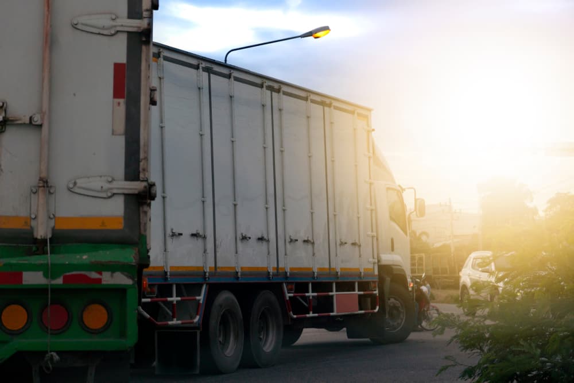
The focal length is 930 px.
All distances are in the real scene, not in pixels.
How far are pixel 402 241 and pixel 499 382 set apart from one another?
39.1ft

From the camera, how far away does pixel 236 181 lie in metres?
12.5

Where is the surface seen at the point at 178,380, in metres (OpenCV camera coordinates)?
(-1.33, 2.31, 11.41)

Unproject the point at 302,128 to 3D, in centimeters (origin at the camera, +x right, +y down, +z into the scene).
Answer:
(23, -96, 1427)

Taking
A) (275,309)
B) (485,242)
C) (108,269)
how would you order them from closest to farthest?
(108,269) → (485,242) → (275,309)

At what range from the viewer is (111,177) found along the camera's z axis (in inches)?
253

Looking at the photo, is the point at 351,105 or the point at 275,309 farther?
the point at 351,105

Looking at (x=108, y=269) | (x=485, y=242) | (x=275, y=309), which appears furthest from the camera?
(x=275, y=309)

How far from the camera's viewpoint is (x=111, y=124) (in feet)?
21.3

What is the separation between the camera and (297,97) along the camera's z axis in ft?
46.9

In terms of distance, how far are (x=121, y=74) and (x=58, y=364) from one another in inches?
80.3

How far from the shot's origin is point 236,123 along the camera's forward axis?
499 inches

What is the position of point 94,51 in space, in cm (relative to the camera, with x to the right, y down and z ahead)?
(-136, -99, 661)

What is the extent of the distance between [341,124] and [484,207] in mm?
65571

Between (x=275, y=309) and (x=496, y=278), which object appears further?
(x=275, y=309)

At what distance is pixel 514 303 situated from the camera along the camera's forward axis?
6559 millimetres

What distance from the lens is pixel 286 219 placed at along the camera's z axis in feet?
44.7

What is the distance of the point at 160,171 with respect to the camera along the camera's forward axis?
1111 cm

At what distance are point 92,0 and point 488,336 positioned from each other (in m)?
3.67

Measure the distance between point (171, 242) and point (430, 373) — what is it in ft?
12.4

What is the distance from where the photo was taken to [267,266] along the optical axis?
13055mm

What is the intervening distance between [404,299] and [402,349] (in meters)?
2.13

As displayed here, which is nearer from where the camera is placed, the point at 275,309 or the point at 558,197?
the point at 558,197
